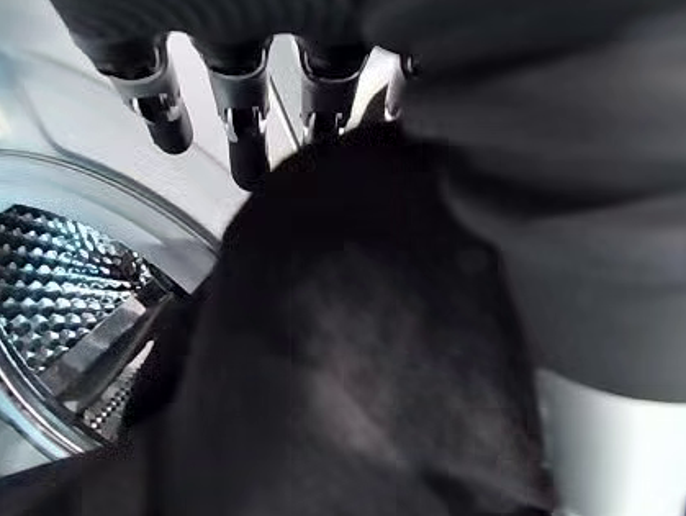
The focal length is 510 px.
(1) Now determine: the spot at (x=123, y=231) or the spot at (x=433, y=487), which is farther from the camera?
Solution: the spot at (x=123, y=231)
(2) depth from camera for the spot at (x=161, y=61)
[meters]
Solution: 0.120m
(3) Tell me the distance from the viewpoint to the spot at (x=343, y=384). [meters]
Solution: 0.103m
(4) The spot at (x=488, y=40) or the spot at (x=243, y=470), farther from camera?
Solution: the spot at (x=243, y=470)
(5) What distance separates the spot at (x=275, y=158) from the camera (meters)?
Solution: 0.268m
(6) What's the distance between the spot at (x=123, y=231) and the spot at (x=275, y=158) (meters)?
Solution: 0.109m
